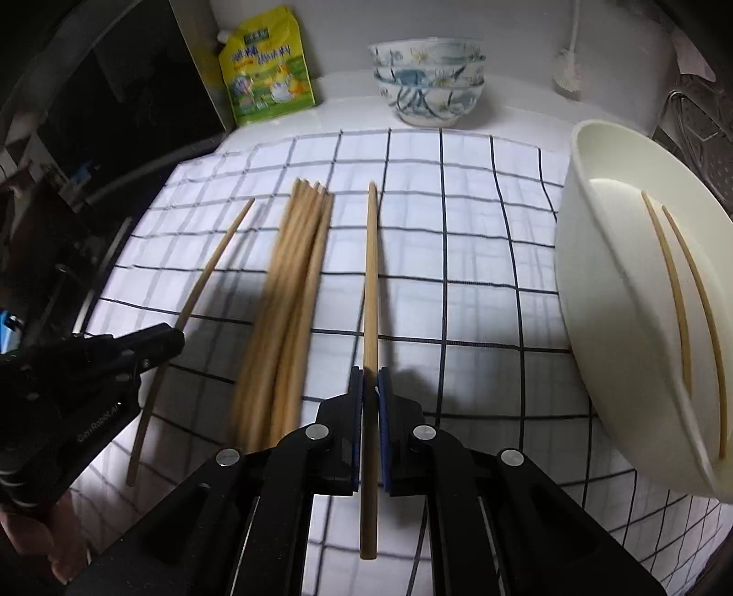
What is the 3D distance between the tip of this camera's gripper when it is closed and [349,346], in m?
0.03

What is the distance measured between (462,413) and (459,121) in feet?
0.97

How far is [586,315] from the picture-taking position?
104 mm

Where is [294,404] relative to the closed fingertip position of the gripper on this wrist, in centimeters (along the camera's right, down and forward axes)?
(-3.9, 1.1, 0.8)

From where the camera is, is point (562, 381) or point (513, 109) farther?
point (513, 109)

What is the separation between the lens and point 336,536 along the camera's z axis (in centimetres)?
10.7

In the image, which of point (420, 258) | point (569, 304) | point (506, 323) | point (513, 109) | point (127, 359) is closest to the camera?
point (127, 359)

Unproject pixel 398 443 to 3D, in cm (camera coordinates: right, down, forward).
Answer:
(0.9, 3.8, 7.6)

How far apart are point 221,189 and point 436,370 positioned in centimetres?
25.3

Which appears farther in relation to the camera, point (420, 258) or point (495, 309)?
point (420, 258)

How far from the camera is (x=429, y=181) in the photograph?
0.663 ft

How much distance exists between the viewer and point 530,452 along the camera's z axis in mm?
115

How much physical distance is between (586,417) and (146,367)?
24.2 cm

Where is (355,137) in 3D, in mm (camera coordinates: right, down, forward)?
(-12, -162, 224)

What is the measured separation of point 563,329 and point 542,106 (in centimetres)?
34.5

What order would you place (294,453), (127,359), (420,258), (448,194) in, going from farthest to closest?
(448,194)
(420,258)
(127,359)
(294,453)

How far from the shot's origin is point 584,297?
10.3cm

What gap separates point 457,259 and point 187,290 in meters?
0.20

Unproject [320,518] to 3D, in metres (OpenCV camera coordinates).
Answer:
(-0.024, 0.102, 0.112)

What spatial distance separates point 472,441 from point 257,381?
0.386ft

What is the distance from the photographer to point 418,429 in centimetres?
7.8

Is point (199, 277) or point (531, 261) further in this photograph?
point (199, 277)

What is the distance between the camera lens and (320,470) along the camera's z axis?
0.218ft

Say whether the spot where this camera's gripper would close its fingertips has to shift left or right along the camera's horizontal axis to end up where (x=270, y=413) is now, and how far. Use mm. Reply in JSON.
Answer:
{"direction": "left", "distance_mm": 54}

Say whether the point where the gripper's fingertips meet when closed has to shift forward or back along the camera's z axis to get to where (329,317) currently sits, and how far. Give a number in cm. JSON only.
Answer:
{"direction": "forward", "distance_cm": 3.2}

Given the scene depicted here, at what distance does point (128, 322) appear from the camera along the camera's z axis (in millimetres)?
178

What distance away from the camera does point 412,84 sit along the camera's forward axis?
0.620 feet
